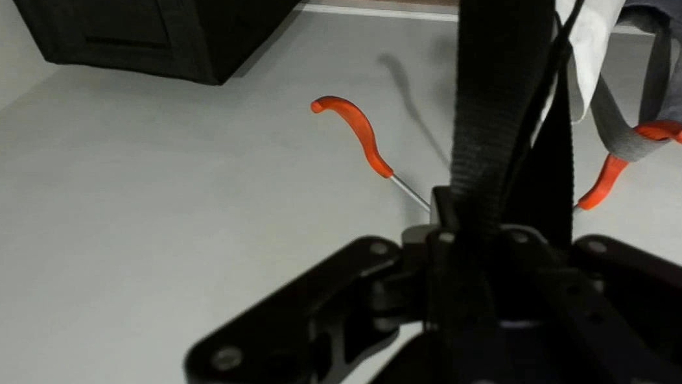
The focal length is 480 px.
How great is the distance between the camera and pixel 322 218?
3.063 feet

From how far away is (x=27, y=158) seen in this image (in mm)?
1180

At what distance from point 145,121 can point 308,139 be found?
0.43 meters

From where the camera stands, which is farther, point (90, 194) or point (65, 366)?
point (90, 194)

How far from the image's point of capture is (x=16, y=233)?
1002mm

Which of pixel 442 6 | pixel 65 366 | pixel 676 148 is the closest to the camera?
pixel 65 366

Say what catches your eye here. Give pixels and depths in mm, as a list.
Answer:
- black straps [505, 72]: 118 mm

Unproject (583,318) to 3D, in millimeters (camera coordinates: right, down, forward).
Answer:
(46, 24, 88)

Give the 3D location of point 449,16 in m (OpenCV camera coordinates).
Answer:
(0.338, -0.546, 1.445)

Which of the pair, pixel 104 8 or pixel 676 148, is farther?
pixel 104 8

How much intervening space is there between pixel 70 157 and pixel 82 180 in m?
0.10

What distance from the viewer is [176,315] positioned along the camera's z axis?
829 millimetres

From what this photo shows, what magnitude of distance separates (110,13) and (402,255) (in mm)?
1197

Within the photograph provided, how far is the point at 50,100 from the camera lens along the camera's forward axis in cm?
133.8

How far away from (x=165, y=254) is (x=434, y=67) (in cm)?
81.0

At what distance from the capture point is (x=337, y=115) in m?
1.15

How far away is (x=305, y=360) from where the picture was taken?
3.59 inches

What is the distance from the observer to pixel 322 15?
59.41 inches
